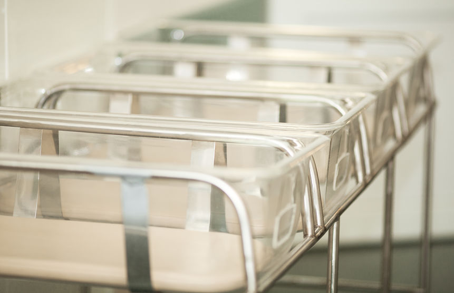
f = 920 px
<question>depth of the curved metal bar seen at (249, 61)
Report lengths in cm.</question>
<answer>222cm</answer>
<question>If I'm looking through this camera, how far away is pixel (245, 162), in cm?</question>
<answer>160cm</answer>
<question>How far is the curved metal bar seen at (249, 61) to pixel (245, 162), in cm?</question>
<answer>66cm</answer>
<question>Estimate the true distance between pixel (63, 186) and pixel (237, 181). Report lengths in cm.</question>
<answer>34cm</answer>
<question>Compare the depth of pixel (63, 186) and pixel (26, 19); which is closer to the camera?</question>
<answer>pixel (63, 186)</answer>
